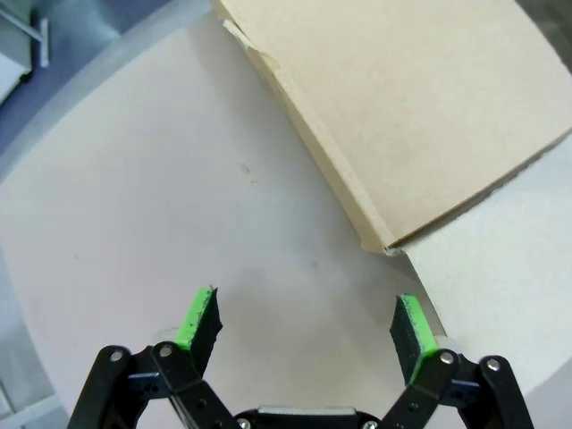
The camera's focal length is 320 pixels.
the spot at x=198, y=72 vs the spot at x=525, y=128 closest:
spot at x=525, y=128
the spot at x=279, y=65 camera distance (centimeters):
14
camera proximity the spot at x=94, y=109 vs the spot at x=499, y=70:
spot at x=499, y=70
far object the spot at x=425, y=354 vs the spot at x=425, y=130:
spot at x=425, y=130
est. distance the spot at x=425, y=354 to the spot at x=279, y=65 (centimeters):
14
range the spot at x=525, y=128 to the spot at x=198, y=72 (centimeters):
26
